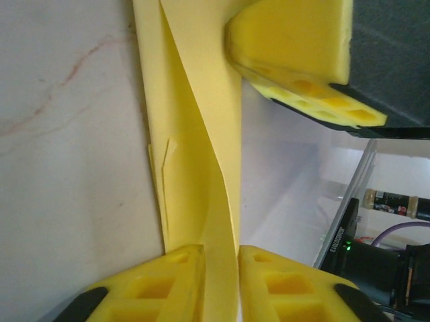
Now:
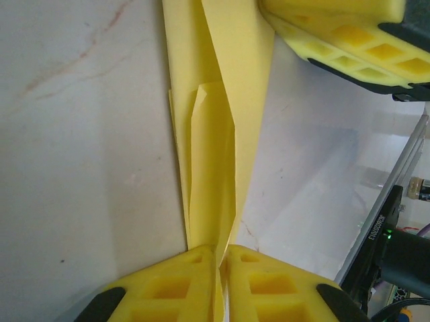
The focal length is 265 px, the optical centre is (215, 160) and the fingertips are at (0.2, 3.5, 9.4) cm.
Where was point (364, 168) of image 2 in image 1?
[325, 181]
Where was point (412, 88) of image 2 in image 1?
[359, 128]
